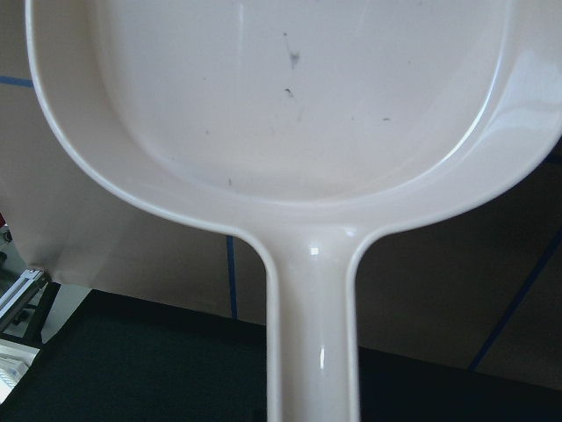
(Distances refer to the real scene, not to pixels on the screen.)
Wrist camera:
Can you measure the point at (215, 281) to the point at (345, 242)? 55.1 centimetres.
Can you measure the point at (138, 317) to the point at (508, 378)? 61.8 centimetres.
Can you measure the point at (556, 352) to the point at (476, 307)? 14.1 centimetres.
At what distance from the camera does the point at (138, 317) appear? 72.4 centimetres.
